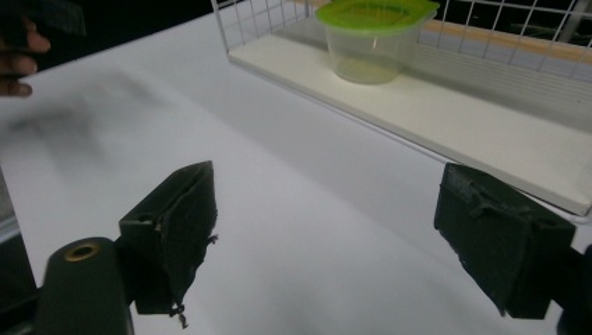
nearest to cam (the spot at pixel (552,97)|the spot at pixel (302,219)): spot at pixel (302,219)
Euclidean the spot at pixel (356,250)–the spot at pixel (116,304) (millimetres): 164
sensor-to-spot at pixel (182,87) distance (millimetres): 379
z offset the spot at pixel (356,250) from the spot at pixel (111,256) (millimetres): 134
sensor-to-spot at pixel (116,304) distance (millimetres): 49
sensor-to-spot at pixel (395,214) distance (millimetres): 212
